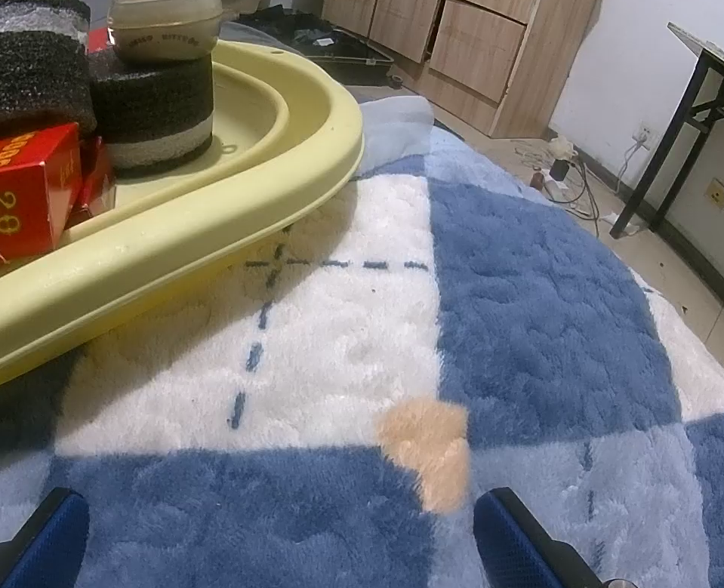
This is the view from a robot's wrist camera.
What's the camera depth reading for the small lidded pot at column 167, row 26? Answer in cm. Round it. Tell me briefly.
I'd say 17 cm.
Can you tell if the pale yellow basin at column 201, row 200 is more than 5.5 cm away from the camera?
yes
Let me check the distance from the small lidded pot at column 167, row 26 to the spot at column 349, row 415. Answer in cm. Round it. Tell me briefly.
roughly 18 cm
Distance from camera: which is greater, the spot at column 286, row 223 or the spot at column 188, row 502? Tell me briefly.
The spot at column 286, row 223 is the more distant one.
